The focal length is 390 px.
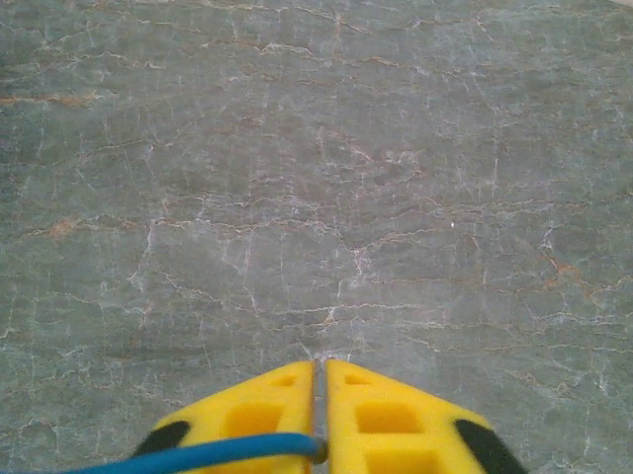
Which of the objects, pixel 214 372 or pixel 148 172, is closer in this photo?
pixel 214 372

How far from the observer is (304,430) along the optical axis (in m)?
0.064

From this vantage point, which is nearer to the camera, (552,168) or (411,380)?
(411,380)

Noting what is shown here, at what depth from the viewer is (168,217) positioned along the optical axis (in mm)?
274

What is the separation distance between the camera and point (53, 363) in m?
0.246

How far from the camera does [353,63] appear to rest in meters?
0.314

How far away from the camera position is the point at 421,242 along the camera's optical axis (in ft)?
0.922

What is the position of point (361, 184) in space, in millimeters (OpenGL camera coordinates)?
(31, 37, -289)

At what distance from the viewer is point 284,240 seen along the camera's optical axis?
10.83 inches

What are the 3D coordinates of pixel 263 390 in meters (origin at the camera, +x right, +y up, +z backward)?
(-0.011, -0.031, -0.075)

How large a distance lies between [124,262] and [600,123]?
0.386 metres

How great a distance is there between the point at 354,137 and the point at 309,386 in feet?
0.804

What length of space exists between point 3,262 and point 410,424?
0.982ft

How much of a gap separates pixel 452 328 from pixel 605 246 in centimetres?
13.8

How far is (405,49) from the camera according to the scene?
32.0cm

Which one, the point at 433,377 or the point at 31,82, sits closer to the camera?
the point at 433,377

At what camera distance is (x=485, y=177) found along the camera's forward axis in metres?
0.297
